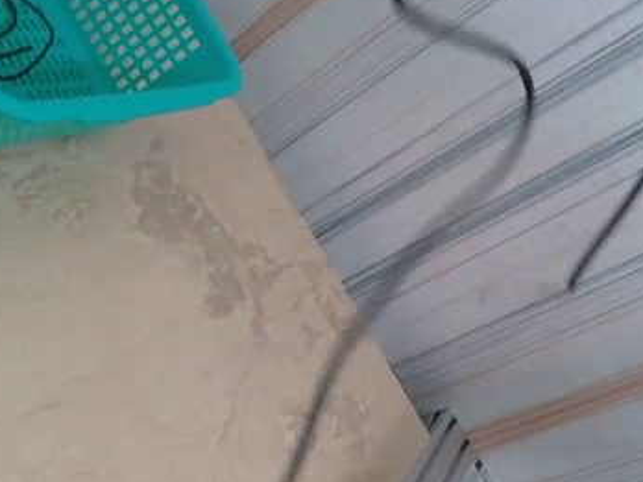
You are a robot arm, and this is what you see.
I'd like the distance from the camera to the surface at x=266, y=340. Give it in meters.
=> 0.620 m
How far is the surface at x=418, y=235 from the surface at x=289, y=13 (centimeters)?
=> 27.8 cm
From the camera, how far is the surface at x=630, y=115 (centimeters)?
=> 69.4 cm
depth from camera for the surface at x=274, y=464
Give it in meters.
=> 0.551 m
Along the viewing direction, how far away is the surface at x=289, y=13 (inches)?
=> 31.5 in
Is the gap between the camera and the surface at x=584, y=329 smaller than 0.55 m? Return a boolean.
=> False
